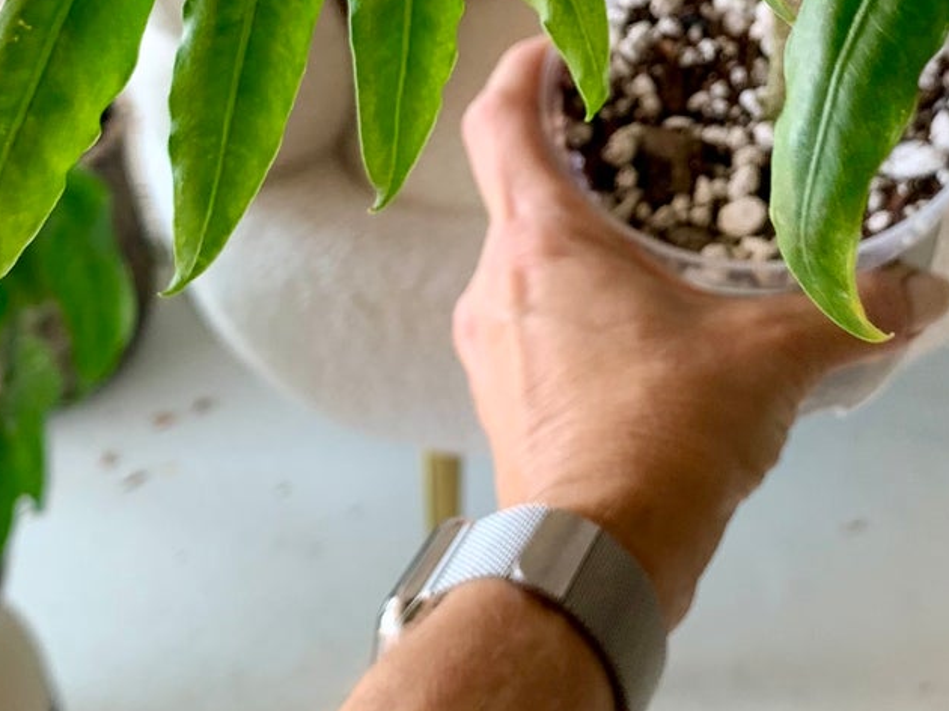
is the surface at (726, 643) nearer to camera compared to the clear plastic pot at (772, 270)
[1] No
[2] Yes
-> [1]
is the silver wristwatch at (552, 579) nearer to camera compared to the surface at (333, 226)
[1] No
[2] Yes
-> [2]
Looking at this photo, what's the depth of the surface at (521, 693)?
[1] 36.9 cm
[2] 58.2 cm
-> [2]
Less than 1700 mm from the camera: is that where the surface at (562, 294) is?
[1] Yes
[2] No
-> [1]
